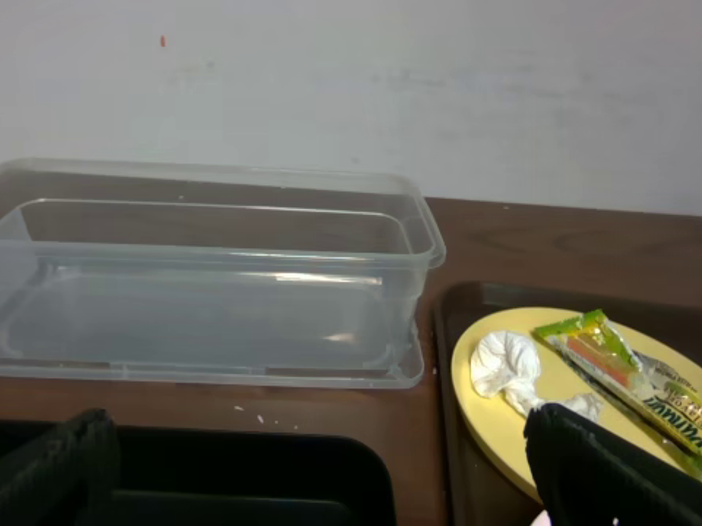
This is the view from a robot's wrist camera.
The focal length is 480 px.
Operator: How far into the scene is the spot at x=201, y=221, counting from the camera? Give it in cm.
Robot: 39.3 cm
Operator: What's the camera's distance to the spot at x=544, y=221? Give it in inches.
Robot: 23.2 in
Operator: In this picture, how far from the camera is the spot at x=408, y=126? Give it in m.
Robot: 0.570 m
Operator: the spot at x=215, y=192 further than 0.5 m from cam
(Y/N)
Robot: N
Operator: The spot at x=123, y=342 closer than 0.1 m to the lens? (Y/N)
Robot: N
